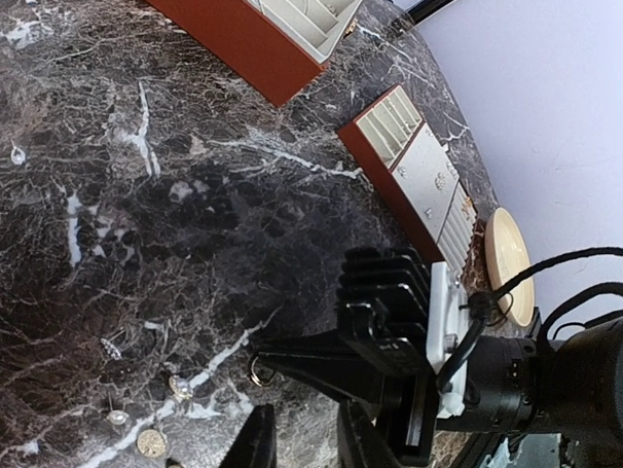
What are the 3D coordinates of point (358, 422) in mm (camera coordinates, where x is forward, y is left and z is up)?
(80, -12, -47)

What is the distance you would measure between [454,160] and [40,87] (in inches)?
20.95

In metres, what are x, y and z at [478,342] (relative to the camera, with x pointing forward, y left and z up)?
(0.167, -0.089, -0.057)

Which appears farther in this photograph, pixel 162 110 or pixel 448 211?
pixel 448 211

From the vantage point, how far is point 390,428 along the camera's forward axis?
14.7 centimetres

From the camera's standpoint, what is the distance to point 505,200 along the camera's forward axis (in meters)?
0.676

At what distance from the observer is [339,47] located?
1.277 feet

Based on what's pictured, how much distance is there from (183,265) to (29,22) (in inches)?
7.92

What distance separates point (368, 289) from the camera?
103mm

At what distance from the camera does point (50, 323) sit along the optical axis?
13.5cm

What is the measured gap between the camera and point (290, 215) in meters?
0.259

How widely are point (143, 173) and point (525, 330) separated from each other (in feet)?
2.166

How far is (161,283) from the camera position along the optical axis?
182mm

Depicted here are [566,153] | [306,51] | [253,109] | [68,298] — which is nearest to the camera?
[68,298]

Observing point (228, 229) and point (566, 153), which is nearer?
point (228, 229)

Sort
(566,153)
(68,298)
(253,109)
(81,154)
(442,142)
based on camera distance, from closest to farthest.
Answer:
(68,298) → (81,154) → (253,109) → (442,142) → (566,153)

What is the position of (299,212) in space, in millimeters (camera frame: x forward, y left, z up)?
(267, 9, 16)

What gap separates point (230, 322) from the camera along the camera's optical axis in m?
0.203

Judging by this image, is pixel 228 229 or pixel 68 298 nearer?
pixel 68 298

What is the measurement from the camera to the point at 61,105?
0.163 m

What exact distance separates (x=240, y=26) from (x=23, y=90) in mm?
158

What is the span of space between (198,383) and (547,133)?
2.411ft

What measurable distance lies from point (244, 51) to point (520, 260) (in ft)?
1.903
